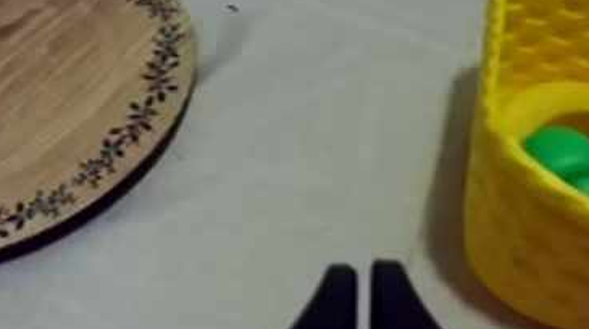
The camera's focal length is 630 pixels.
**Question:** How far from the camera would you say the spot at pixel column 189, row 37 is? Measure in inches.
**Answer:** The depth is 16 inches.

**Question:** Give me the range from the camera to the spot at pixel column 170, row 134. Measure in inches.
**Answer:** I'd estimate 14 inches.

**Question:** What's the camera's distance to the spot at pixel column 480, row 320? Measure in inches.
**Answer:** Maybe 12 inches.

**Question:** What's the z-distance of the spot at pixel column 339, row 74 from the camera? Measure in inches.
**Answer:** I'd say 16 inches.

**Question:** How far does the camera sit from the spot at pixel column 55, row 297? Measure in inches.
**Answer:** Depth: 11 inches.

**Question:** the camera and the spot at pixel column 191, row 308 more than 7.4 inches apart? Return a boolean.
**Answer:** True

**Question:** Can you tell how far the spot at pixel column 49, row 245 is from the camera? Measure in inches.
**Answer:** That's 12 inches.

